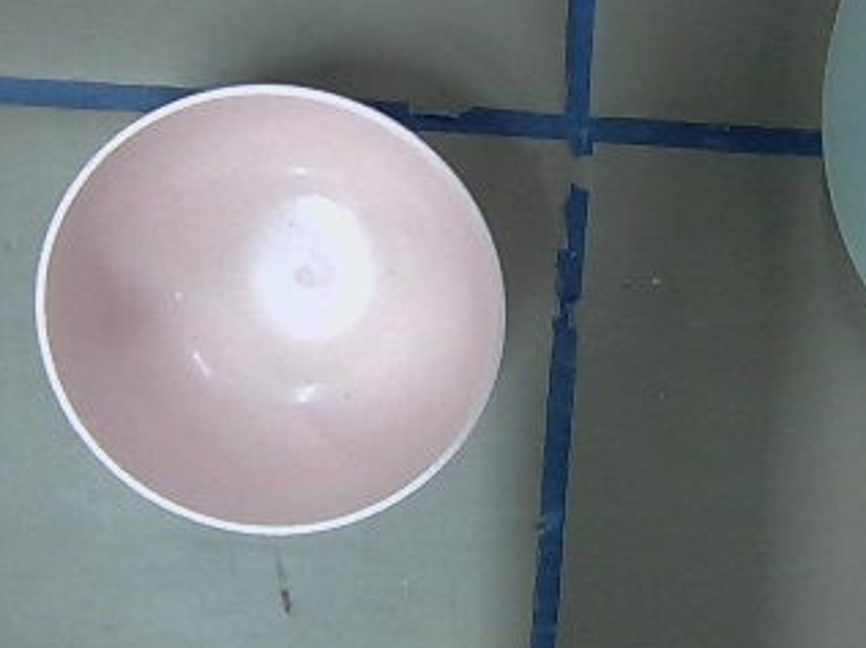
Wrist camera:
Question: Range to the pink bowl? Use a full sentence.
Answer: The pink bowl appears at a camera distance of 46.4 centimetres.

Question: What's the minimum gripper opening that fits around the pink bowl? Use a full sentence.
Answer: The width across the pink bowl works out to 14.8 centimetres.

